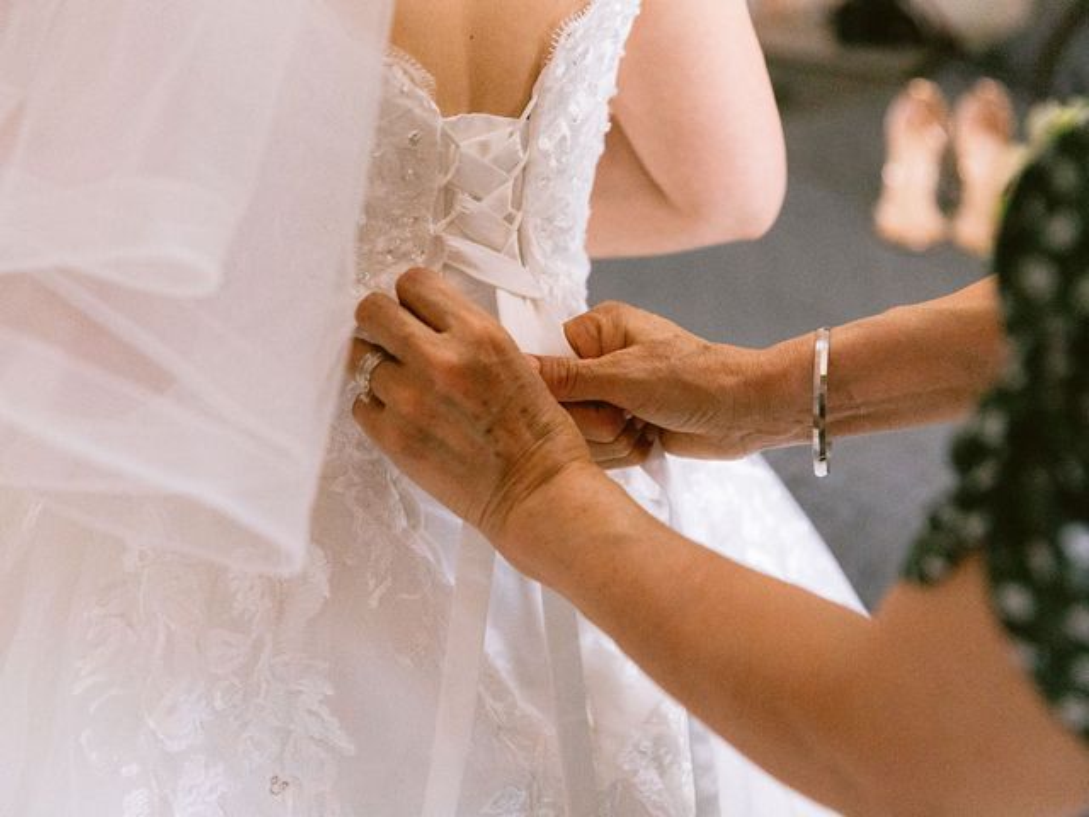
* **camera range to the high heel shoe at x=982, y=162:** 84.2 in.
* **depth diff the silver bangle bracelet at x=821, y=402 - the spot at pixel x=790, y=635:** 8.0 in.
* **which nearer the spot at pixel x=986, y=526 vs the spot at pixel x=387, y=201:** The spot at pixel x=986, y=526.
* **distance the silver bangle bracelet at x=821, y=402 to the high heel shoe at x=982, y=162:** 51.6 in.
* **viewer distance to the spot at pixel x=436, y=147:** 32.3 in.
* **line length the spot at pixel x=986, y=526 to the spot at pixel x=436, y=147:** 12.1 in.
* **the spot at pixel x=387, y=201 to the spot at pixel x=790, y=635 dist:** 10.3 in.
